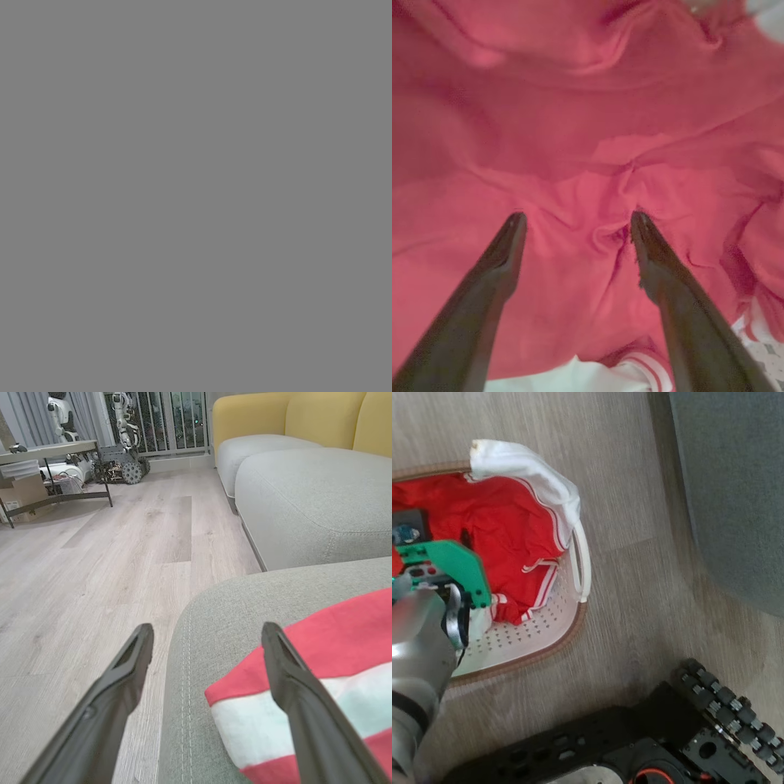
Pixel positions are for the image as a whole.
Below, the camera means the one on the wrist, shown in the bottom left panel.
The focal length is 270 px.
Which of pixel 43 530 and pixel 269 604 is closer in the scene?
pixel 269 604

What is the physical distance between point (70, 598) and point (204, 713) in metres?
0.989

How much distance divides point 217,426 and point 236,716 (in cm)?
274.4

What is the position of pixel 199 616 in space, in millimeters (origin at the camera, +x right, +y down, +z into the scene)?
(6, 36, 339)

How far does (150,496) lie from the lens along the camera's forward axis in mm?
2299

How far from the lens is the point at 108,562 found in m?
1.299

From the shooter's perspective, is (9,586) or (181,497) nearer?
(9,586)

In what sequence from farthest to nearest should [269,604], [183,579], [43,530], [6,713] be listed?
1. [43,530]
2. [183,579]
3. [6,713]
4. [269,604]

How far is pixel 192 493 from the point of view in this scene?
7.381ft

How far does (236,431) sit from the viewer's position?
2.371 meters

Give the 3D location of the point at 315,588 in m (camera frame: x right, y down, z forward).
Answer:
(0.148, 0.001, 0.330)

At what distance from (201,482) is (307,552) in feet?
7.133

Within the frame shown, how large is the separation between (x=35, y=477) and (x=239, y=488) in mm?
1621

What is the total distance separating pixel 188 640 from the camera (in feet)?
1.014

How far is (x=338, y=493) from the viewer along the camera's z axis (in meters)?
0.648

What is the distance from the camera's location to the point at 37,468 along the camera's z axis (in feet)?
6.865

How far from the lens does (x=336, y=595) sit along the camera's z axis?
308 mm
